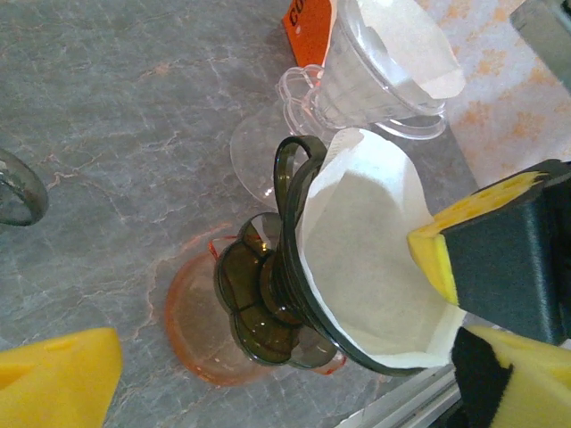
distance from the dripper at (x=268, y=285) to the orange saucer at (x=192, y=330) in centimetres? approx. 8.7 centimeters
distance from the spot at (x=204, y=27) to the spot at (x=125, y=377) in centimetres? approx. 36.6 centimeters
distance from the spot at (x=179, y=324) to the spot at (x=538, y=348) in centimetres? approx. 22.4 centimeters
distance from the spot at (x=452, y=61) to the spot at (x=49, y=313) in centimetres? approx. 31.9 centimeters
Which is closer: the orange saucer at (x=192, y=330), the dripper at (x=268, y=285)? the dripper
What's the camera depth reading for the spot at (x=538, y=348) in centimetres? approx. 7.5 centimeters
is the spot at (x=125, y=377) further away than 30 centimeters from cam no
